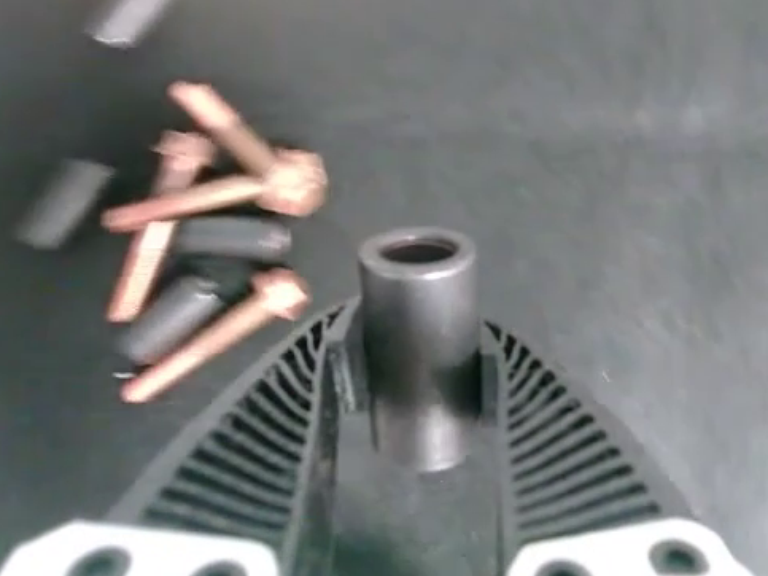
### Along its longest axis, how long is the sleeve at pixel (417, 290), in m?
0.04 m

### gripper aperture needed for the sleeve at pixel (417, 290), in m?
0.02 m

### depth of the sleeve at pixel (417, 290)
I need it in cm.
12 cm

